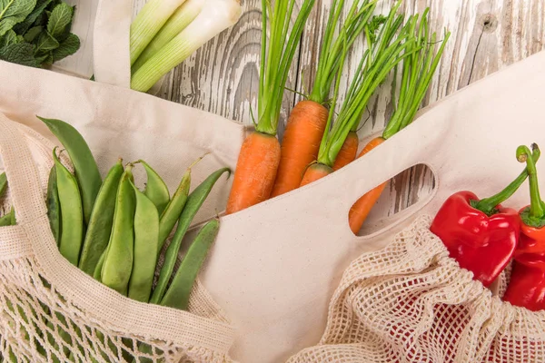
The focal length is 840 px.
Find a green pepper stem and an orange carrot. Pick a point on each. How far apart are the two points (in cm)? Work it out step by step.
Green pepper stem: pixel (533, 181), depth ~ 62.5 cm
Orange carrot: pixel (368, 197), depth ~ 68.7 cm
Offset in the image plane ~ 11.7 cm
Depth offset = 68.7 - 62.5 = 6.2 cm
Straight-line distance = sqrt(offset in the image plane**2 + depth offset**2) = sqrt(11.7**2 + 6.2**2) = 13.2 cm
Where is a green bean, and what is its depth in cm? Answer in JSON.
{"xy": [181, 231], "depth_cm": 65.1}
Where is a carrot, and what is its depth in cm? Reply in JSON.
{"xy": [404, 108], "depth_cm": 67.7}
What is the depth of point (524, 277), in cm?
66.4
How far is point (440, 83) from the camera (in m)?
0.720
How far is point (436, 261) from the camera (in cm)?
64.7
